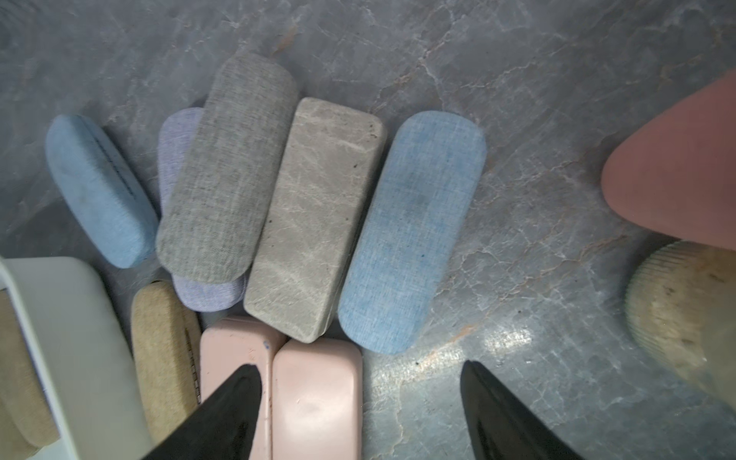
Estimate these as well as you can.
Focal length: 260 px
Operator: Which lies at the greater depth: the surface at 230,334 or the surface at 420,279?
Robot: the surface at 230,334
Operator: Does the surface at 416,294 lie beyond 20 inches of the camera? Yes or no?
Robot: no
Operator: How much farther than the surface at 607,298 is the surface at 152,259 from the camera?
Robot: 3.9 inches
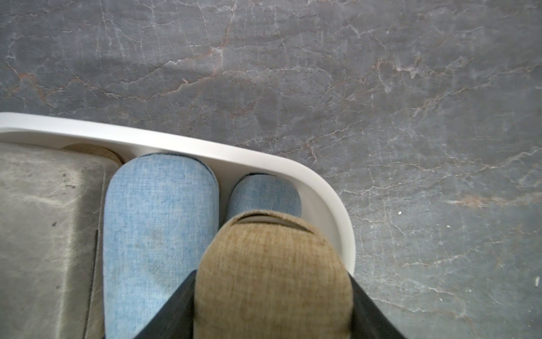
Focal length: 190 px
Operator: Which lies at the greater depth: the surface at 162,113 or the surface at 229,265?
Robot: the surface at 162,113
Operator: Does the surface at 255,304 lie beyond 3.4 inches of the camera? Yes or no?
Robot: no
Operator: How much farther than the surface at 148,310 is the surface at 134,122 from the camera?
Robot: 2.8 inches
